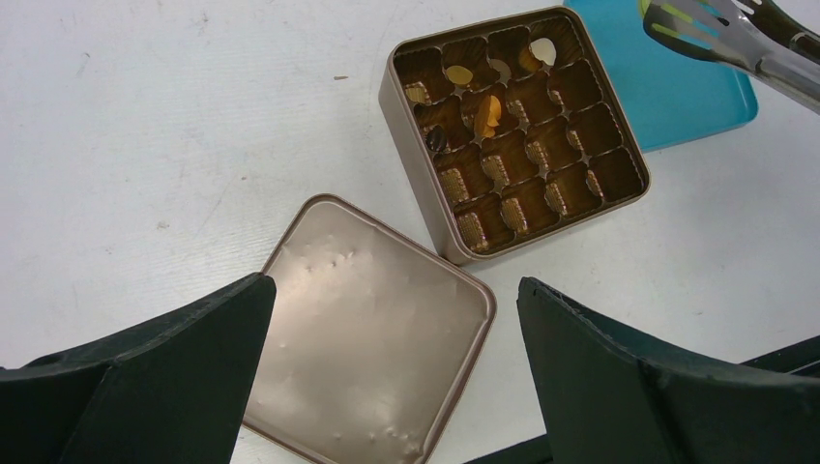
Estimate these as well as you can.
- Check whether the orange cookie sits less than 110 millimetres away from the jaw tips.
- no
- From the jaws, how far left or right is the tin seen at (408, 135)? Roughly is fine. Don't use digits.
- right by three millimetres
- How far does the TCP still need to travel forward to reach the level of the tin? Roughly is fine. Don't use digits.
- one hundred ninety-two millimetres
